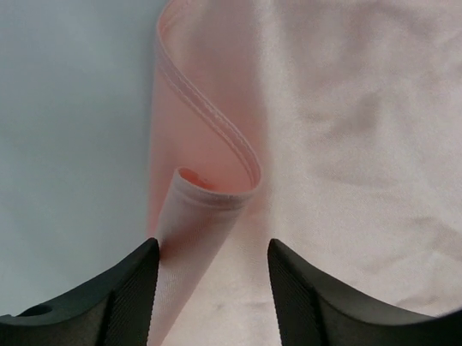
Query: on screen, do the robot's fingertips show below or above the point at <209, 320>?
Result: Above.
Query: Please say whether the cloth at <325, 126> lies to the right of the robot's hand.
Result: Yes.
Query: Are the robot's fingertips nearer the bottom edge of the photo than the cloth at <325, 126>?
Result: Yes.
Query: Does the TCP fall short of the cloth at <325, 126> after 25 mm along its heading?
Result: Yes.
